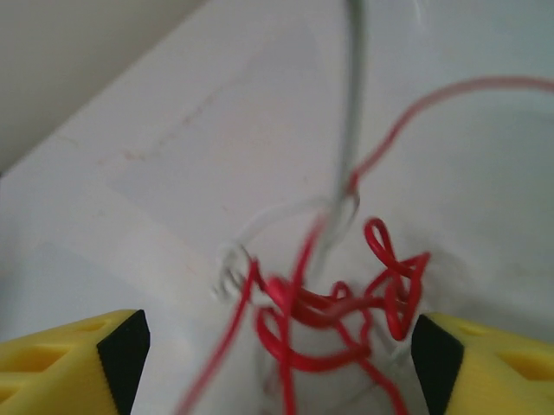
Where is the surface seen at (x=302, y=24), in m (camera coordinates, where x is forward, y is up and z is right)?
(0.268, 0.145, 0.022)

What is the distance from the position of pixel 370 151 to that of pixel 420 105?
0.035 m

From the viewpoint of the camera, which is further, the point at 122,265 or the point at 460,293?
the point at 122,265

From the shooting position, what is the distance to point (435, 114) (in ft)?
0.518

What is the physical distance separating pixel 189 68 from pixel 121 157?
11.0 cm

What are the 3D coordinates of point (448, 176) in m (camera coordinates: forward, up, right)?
(0.137, 0.012, 0.070)

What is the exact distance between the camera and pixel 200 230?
18.5cm

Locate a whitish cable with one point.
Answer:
[351, 130]

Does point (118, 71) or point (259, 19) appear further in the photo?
point (118, 71)

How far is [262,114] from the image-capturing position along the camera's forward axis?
221mm

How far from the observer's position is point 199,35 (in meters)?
0.358

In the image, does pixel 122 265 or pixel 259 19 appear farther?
pixel 259 19

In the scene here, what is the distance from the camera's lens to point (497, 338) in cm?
7.5

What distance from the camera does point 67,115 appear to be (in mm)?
438

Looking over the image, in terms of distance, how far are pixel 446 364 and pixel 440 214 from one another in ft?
0.215

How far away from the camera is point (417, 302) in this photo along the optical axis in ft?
0.363

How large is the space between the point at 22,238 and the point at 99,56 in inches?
10.34

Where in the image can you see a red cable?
[346,303]

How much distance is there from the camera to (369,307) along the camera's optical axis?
119 mm
